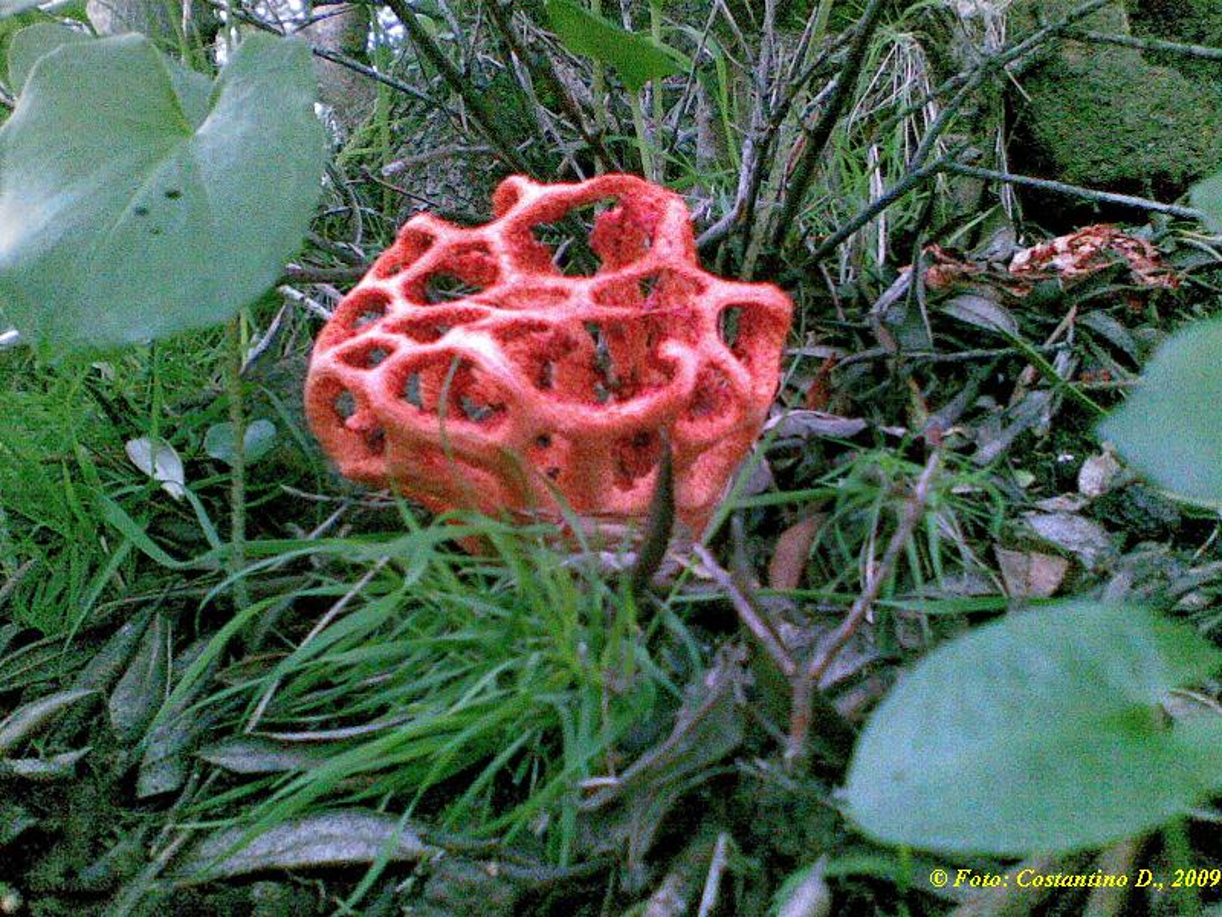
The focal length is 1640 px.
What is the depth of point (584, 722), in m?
0.31
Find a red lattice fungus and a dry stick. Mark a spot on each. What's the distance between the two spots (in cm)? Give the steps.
Red lattice fungus: pixel (549, 358), depth ~ 35.8 cm
Dry stick: pixel (856, 613), depth ~ 30.2 cm
Difference across the image ~ 7.7 cm
Depth difference = 35.8 - 30.2 = 5.6 cm
Total distance = sqrt(difference across the image**2 + depth difference**2) = sqrt(7.7**2 + 5.6**2) = 9.5 cm
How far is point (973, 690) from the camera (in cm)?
25.6
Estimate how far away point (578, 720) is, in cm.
32.1
